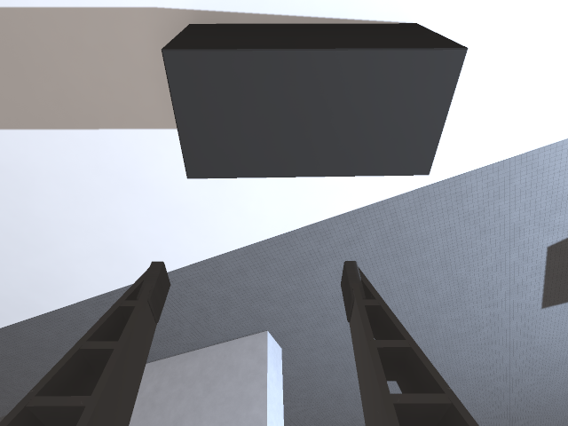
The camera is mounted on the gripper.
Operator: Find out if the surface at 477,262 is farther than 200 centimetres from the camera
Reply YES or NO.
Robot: NO
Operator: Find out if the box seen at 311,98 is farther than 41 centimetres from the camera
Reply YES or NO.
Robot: NO
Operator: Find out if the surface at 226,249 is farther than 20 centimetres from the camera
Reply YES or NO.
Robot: YES
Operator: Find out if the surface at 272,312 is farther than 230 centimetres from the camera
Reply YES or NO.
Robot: NO
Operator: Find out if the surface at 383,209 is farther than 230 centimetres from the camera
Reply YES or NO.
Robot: NO
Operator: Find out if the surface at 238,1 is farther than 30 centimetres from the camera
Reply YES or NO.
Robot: NO
